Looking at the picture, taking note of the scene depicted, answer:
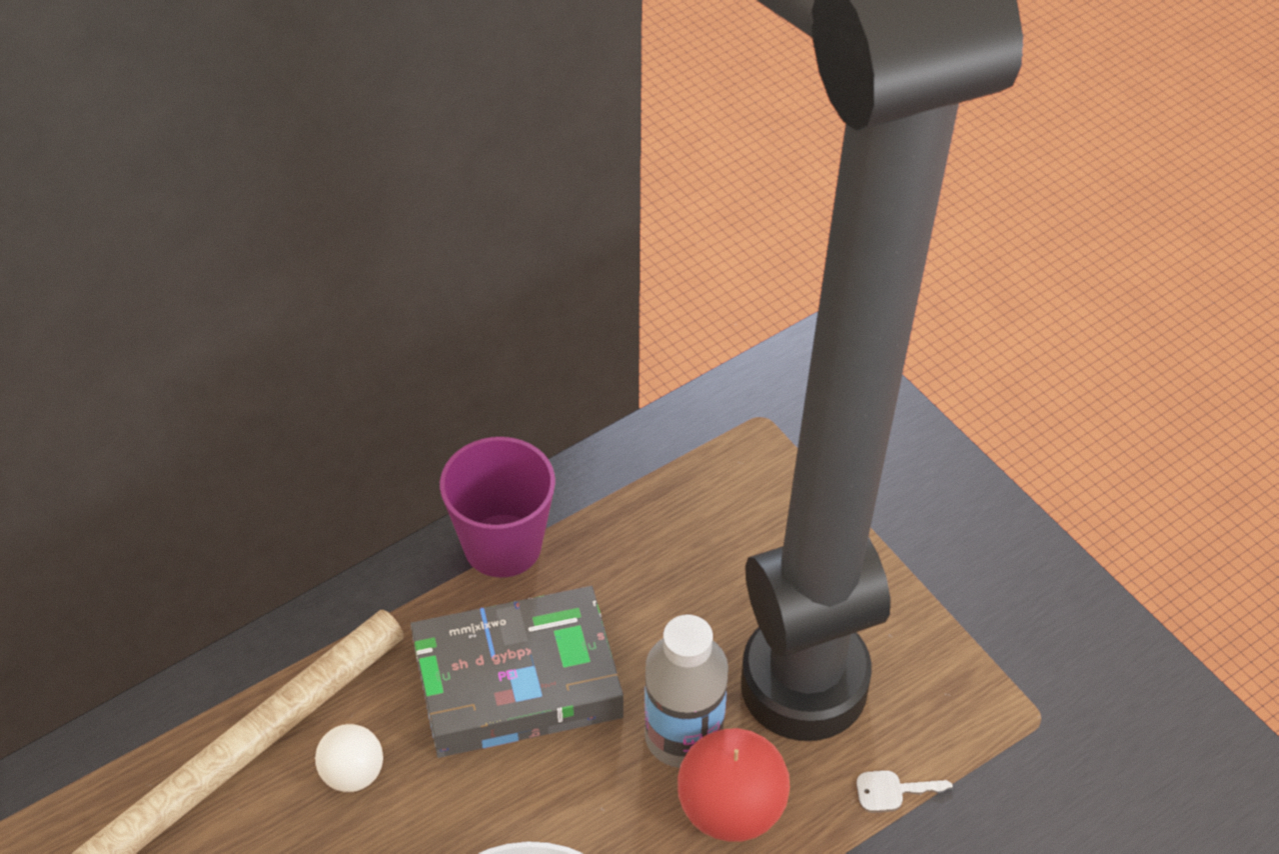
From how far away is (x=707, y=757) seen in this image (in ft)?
4.040

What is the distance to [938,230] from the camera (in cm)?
276.2

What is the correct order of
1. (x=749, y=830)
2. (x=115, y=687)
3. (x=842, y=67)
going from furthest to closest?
(x=115, y=687)
(x=749, y=830)
(x=842, y=67)

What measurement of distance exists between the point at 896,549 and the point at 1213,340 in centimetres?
137.5

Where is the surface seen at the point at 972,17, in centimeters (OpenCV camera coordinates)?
(14.2, -17.4, 84.2)

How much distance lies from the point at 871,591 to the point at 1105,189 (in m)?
1.736

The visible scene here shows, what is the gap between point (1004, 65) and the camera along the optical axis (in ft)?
2.807

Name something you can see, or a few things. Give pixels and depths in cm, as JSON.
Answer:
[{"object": "box", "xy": [517, 671], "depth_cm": 130.7}, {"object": "ball", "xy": [349, 758], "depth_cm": 125.4}]

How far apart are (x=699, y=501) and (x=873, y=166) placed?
1.833ft

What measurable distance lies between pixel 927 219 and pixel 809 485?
8.92 inches

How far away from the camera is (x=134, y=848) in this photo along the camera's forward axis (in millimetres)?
1242

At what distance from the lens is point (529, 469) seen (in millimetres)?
1380

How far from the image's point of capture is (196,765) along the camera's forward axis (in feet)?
4.157

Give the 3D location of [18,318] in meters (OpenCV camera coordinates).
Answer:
(-0.449, -0.078, 1.428)

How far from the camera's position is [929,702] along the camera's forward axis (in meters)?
1.328

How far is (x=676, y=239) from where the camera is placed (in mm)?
2748

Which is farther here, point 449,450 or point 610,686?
point 449,450

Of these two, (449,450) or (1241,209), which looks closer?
(449,450)
